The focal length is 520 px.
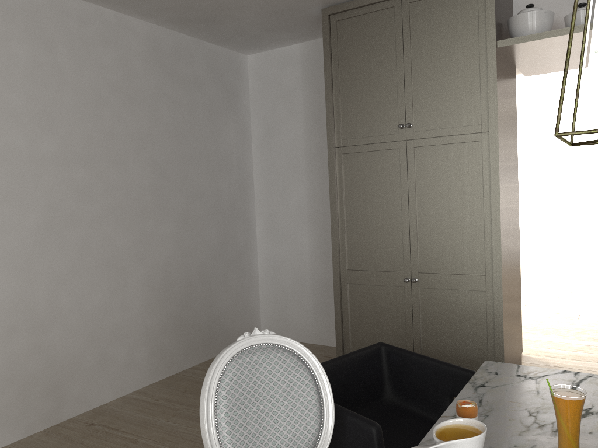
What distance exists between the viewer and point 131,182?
3273mm

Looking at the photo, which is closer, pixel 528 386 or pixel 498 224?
pixel 528 386

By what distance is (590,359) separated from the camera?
137 inches

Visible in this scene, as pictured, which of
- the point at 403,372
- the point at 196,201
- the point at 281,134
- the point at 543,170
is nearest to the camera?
the point at 403,372

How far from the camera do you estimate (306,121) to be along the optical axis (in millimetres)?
4038

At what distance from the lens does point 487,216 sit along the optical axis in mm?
2862

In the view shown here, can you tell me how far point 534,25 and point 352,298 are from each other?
1.89m

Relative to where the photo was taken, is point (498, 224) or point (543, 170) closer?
point (498, 224)

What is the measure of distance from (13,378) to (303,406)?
1968mm

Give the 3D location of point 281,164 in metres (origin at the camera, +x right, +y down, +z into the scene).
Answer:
(-0.14, -0.48, 4.19)

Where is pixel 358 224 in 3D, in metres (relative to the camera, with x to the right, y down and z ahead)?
(0.38, 0.01, 3.30)

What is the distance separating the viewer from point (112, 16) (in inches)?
125

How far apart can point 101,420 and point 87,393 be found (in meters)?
0.22

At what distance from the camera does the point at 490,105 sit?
2.80 metres

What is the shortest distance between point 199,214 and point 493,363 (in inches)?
99.3

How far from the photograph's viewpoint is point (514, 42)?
108 inches

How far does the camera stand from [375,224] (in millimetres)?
3236

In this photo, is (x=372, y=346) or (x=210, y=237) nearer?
(x=372, y=346)

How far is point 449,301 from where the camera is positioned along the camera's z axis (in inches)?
119

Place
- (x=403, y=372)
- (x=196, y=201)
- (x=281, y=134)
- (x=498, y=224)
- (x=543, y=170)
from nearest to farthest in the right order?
(x=403, y=372)
(x=498, y=224)
(x=196, y=201)
(x=281, y=134)
(x=543, y=170)

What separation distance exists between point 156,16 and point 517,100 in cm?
617

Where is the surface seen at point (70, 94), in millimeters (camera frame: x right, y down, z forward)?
(-1288, -731, 2925)

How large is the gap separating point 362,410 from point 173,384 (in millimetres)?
1840
